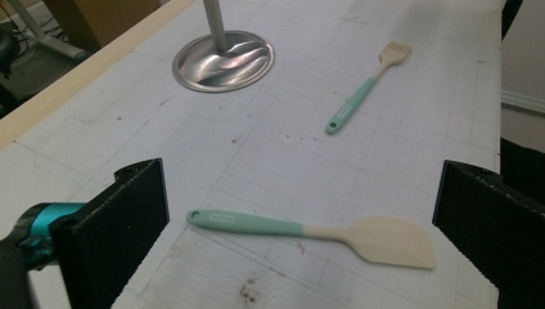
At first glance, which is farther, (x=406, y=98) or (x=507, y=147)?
(x=507, y=147)

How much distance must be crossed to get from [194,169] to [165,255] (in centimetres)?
9.0

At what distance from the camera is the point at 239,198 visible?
0.268 m

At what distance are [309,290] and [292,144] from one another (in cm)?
14.5

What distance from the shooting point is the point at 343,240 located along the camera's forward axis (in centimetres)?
23.6

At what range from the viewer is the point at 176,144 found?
1.026 ft

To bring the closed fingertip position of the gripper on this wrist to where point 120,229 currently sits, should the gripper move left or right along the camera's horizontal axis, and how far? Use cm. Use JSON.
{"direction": "left", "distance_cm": 4.8}

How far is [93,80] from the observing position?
0.402 m

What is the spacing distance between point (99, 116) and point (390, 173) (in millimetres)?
348

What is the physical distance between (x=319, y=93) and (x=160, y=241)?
0.244m

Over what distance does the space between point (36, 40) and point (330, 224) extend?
208.0cm

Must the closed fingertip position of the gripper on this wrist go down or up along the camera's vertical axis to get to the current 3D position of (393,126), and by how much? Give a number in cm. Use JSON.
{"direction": "up", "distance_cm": 3.8}

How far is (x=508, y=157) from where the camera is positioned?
1.344 feet

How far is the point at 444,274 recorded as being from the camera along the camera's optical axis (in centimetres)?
21.8

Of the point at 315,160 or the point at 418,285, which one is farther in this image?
the point at 315,160

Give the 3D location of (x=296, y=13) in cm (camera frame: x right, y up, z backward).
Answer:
(4.0, 23.9, -47.2)

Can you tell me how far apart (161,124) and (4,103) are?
106.2cm

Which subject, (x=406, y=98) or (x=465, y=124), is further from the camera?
(x=406, y=98)

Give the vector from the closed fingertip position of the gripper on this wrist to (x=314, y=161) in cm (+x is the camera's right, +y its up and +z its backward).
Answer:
(3.3, 0.0, -17.5)

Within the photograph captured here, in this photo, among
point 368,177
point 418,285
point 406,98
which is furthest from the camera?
point 406,98

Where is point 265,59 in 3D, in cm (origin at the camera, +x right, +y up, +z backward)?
(-1.0, 13.3, -39.2)

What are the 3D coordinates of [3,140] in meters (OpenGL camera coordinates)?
(-0.323, 0.016, -0.332)

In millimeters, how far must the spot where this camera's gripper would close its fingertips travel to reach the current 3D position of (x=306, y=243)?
144

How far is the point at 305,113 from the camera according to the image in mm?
330

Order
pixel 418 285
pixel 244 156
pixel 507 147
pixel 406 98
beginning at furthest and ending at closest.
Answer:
pixel 507 147, pixel 406 98, pixel 244 156, pixel 418 285

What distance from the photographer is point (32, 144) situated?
32.6 centimetres

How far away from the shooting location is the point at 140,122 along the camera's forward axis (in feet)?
1.106
